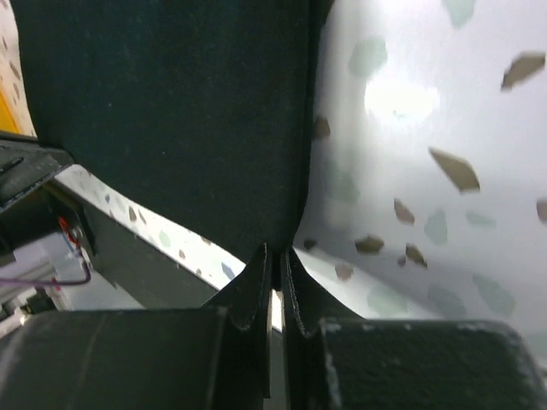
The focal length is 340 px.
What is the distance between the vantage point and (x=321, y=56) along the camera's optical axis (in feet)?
0.38

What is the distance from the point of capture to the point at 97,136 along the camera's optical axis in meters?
0.22

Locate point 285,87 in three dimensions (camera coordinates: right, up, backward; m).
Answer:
(0.002, 0.043, -0.116)

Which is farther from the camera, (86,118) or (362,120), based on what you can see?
(86,118)

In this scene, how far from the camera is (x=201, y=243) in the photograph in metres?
0.24

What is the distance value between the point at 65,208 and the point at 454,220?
43.1cm

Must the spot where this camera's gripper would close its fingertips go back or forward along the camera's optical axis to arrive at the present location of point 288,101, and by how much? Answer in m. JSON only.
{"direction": "back", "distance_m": 0.032}

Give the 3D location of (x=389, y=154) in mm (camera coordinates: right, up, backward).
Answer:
(37, 19, -116)

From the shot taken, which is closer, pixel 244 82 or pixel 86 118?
pixel 244 82

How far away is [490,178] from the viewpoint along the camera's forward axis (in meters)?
0.10

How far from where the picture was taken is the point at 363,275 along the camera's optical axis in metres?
0.15

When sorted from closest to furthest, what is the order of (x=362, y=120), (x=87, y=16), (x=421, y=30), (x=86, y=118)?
(x=421, y=30)
(x=362, y=120)
(x=87, y=16)
(x=86, y=118)

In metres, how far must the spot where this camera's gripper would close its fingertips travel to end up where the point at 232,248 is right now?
0.03

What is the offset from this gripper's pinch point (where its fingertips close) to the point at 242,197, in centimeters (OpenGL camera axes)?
(-1.6, 2.3, 0.0)

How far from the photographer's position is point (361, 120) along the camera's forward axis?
0.12 metres

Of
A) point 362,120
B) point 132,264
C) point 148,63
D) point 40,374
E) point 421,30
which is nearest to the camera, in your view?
point 40,374

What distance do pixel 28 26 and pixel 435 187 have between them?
293 millimetres

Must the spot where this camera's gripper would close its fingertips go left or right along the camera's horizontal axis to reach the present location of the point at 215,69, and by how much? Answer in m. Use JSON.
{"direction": "left", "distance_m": 0.024}

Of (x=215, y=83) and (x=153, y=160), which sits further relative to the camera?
(x=153, y=160)

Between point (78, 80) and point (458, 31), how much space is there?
21.9 centimetres

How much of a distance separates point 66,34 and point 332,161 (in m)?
0.19

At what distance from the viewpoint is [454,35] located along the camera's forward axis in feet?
0.29

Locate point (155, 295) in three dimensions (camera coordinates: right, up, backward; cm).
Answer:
(-13.1, -9.0, -35.1)

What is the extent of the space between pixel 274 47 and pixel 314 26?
0.01m

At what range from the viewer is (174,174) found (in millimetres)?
183

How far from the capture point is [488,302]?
115 mm

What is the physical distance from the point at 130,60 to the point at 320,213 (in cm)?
12.6
